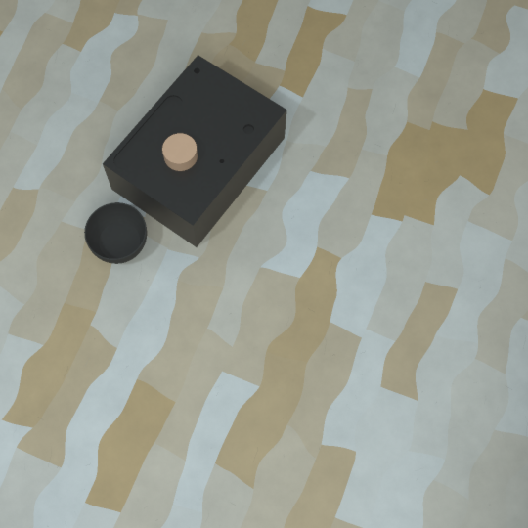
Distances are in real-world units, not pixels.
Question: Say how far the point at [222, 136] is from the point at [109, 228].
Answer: 203 mm

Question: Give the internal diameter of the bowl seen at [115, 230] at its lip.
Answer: 80 mm

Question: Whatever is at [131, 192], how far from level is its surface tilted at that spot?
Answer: 90°

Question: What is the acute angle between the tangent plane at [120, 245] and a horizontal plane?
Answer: 0°

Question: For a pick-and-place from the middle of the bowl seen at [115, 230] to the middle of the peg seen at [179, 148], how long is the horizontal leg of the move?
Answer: 128 mm

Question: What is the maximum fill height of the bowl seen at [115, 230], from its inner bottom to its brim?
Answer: 36 mm

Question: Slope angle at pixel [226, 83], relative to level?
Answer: 0°

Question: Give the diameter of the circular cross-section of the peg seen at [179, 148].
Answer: 45 mm

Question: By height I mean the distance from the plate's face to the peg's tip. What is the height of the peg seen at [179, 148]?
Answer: 21 mm

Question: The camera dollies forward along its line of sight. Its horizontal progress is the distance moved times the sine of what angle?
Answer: 20°

